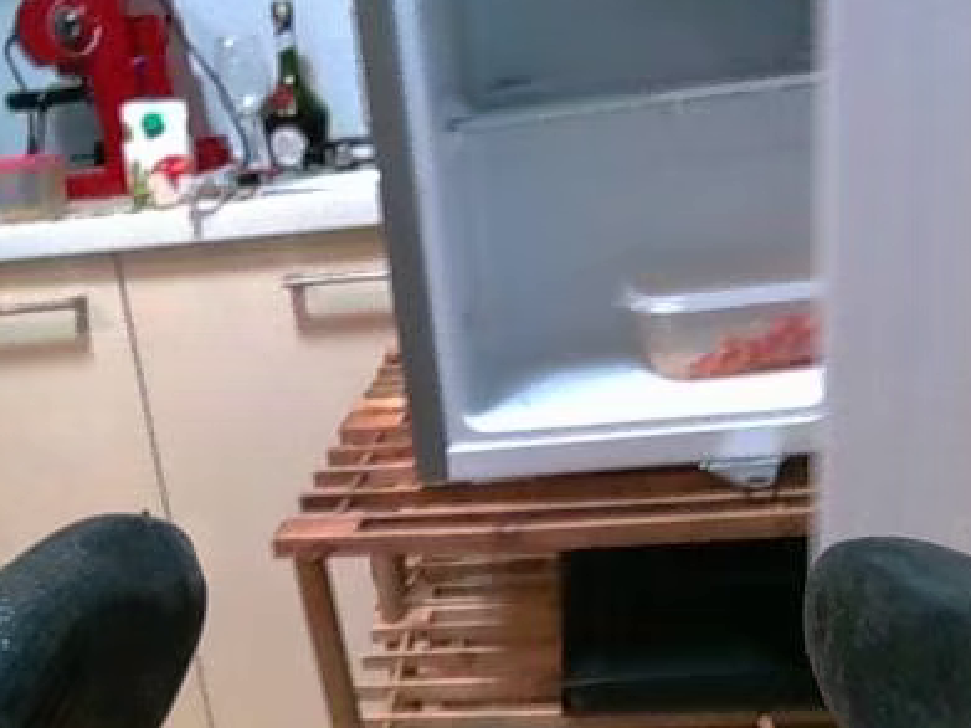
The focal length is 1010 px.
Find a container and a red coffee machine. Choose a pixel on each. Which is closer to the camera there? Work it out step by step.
Container: pixel (741, 329), depth: about 68.1 cm
Red coffee machine: pixel (110, 36), depth: about 126.9 cm
Comparison: 68.1 < 126.9
Closer: container
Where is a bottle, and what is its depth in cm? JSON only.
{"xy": [294, 113], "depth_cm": 136.9}
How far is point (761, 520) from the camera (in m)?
0.580
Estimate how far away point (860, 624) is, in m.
0.092
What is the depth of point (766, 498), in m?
0.598
